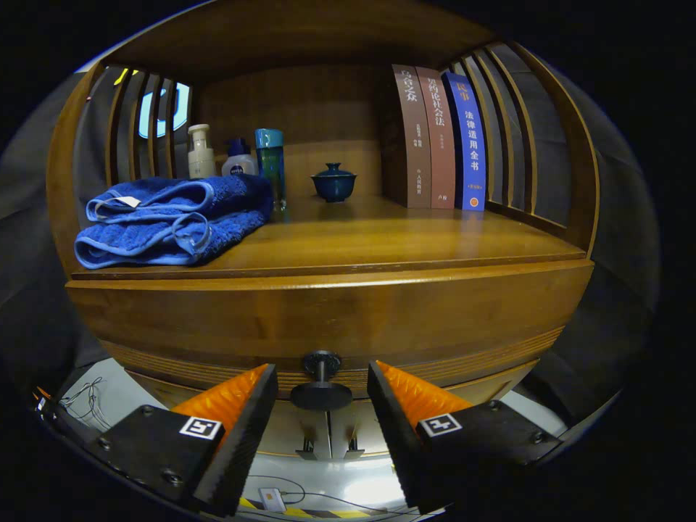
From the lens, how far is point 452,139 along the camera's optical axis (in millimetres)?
263

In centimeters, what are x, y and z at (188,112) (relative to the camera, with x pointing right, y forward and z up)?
(-31.7, 31.4, 37.1)

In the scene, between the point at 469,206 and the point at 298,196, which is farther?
the point at 298,196

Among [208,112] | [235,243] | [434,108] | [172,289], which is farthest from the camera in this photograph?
[208,112]

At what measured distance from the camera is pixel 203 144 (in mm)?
268

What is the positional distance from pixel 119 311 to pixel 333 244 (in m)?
0.17

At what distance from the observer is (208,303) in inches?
4.45

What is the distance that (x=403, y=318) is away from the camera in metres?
0.12

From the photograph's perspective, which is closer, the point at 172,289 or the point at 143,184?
the point at 172,289

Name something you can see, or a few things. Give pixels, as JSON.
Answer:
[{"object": "worktop", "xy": [374, 242]}]

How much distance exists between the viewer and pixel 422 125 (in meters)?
0.25

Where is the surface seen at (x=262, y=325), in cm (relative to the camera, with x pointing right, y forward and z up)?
(-4.8, 12.3, -4.2)

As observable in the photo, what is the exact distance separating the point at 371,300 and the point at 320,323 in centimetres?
3.2

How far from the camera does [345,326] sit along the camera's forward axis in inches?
4.92

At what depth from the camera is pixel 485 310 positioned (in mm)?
128

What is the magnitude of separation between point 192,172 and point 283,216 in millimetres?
178

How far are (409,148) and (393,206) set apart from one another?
95 millimetres

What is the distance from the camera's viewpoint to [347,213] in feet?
0.87
